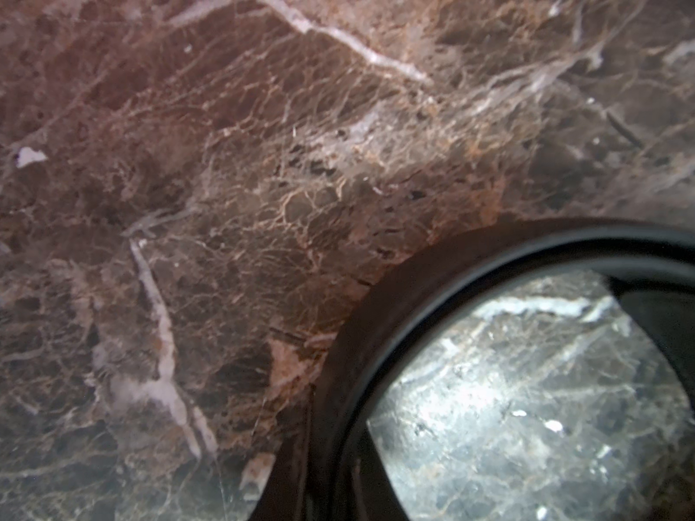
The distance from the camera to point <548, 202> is 0.094 m.
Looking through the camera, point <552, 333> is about 0.096 m away.
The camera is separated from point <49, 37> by 0.079 m.
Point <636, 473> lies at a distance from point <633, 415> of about 0.018 m.
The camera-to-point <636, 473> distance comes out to 0.104 m.
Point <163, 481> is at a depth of 0.093 m.
